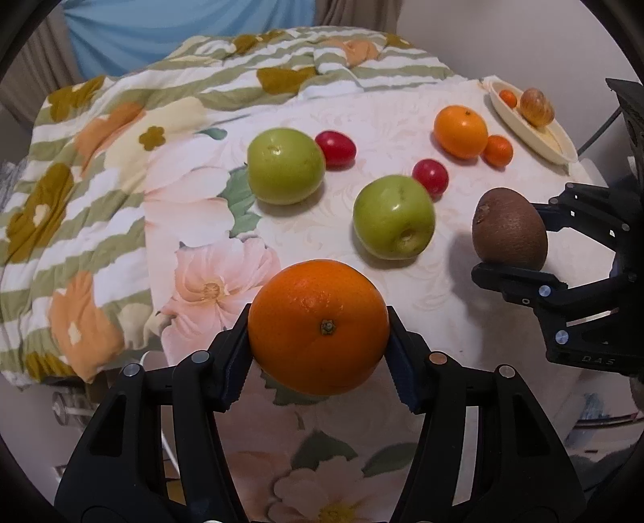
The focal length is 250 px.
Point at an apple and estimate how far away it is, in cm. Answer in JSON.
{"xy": [394, 220], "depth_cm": 13.3}
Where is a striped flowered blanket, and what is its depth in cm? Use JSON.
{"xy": [159, 117], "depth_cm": 44.0}
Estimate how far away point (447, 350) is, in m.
0.14
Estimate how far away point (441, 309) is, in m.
0.15
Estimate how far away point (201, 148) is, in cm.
20.5
